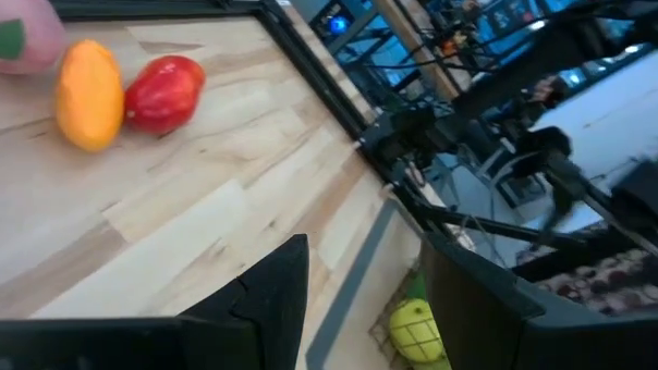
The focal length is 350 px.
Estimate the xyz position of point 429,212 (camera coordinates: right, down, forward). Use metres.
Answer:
(0.206, 0.057, 0.720)

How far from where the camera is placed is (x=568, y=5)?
492mm

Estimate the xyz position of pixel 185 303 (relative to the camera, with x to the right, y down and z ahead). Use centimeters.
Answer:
(-12.8, 10.5, 31.3)

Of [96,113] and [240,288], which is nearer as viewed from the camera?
[240,288]

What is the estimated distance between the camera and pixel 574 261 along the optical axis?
0.650m

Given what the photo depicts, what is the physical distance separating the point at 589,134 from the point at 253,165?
5112mm

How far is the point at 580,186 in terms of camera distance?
0.355 metres

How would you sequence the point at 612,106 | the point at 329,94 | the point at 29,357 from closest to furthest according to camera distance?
the point at 29,357 → the point at 329,94 → the point at 612,106

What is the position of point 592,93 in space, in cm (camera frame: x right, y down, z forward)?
(316.4, -110.6, 418.3)

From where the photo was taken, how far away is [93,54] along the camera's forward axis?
30.2 cm

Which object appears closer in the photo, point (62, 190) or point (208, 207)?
point (62, 190)

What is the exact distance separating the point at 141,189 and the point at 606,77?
5.254m

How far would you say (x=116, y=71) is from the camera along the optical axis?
314 mm

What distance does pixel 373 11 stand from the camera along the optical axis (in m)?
2.070

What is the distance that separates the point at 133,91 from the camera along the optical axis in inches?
13.25

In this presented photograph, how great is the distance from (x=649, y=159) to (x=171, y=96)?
0.467 metres

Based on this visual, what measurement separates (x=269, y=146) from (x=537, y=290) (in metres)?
0.467

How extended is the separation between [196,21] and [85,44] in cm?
25.9

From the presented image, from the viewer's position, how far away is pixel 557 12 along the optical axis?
0.504 metres

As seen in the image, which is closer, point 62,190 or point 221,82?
point 62,190

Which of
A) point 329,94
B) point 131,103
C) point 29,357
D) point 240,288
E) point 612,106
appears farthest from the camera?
point 612,106

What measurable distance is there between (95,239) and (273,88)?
15.19 inches

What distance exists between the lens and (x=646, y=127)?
13.194ft
